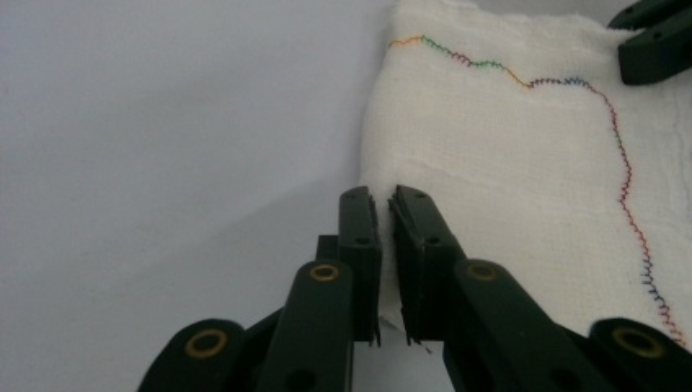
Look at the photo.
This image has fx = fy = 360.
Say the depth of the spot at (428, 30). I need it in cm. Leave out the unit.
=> 14.0
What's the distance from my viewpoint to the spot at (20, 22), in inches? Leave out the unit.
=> 5.2
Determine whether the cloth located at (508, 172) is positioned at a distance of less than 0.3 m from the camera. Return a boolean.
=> true
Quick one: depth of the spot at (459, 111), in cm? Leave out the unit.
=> 12.3
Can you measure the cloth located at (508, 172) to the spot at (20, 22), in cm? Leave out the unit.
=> 18.5
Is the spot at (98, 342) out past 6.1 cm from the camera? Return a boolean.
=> true
